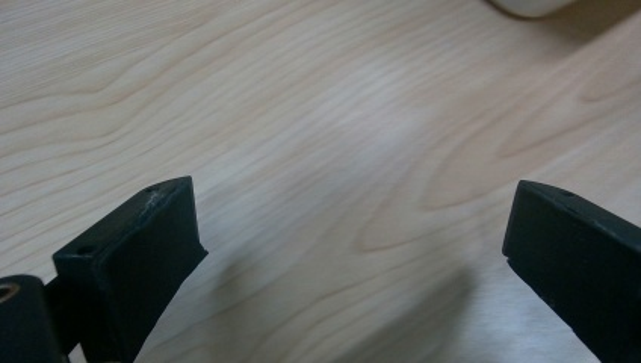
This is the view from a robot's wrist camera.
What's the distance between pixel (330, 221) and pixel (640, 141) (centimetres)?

around 12.7 centimetres

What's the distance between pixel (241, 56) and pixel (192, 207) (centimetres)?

around 9.2 centimetres

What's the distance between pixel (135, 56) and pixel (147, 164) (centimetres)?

around 5.9 centimetres

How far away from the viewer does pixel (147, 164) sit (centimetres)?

around 12.5 centimetres

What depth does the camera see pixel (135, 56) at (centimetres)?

around 15.0 centimetres

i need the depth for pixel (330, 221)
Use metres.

around 0.115 metres

